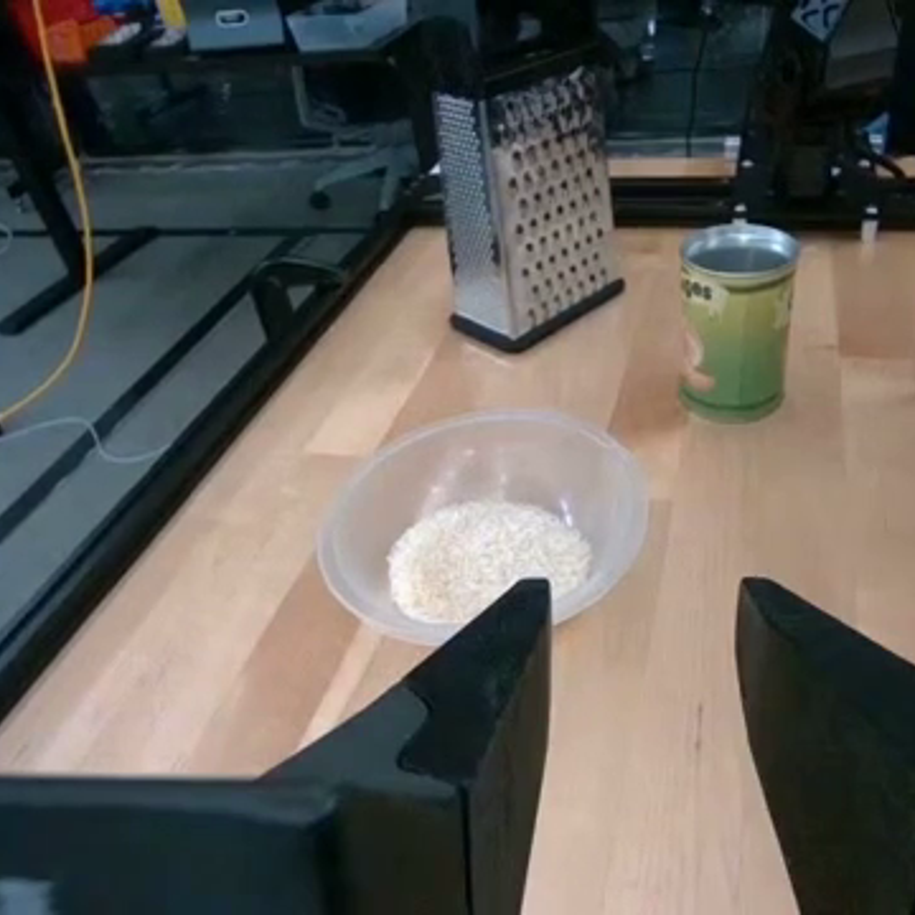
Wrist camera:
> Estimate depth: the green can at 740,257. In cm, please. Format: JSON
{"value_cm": 48.1}
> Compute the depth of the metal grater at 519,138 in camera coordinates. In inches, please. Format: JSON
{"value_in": 20.7}
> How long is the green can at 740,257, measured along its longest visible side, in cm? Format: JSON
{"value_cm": 11.7}
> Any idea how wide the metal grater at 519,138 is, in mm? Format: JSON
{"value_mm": 121}
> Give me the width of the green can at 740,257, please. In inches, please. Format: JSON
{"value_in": 2.3}
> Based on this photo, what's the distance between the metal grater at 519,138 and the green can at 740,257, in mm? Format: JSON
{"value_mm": 165}
